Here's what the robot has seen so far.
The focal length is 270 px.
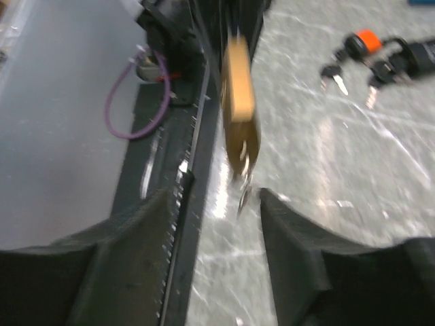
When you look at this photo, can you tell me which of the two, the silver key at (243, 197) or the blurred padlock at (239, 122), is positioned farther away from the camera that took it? the silver key
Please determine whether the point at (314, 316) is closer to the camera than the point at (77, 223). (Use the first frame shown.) yes
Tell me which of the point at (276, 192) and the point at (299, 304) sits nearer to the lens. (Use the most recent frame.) the point at (299, 304)
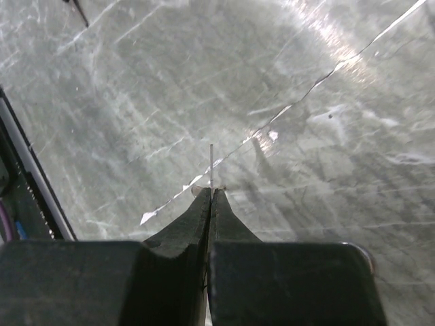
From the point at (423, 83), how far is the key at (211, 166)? 13.7 cm
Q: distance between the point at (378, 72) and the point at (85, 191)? 28.1 cm
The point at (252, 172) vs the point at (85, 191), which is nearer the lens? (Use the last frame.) the point at (252, 172)
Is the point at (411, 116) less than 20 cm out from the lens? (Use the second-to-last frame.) no
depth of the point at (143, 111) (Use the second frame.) 22.8 cm
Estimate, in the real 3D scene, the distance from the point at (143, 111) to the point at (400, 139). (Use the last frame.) 18.7 cm
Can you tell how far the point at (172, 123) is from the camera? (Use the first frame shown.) 47.5 cm
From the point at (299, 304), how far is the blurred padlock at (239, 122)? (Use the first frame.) 6.9 cm
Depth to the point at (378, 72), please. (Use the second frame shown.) 14.3 cm
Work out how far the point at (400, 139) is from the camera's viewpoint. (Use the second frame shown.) 14.2 cm
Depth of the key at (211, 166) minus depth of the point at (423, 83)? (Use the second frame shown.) 6.8 cm
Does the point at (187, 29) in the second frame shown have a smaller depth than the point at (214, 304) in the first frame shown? yes
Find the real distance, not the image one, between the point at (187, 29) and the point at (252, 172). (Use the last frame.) 11.5 cm
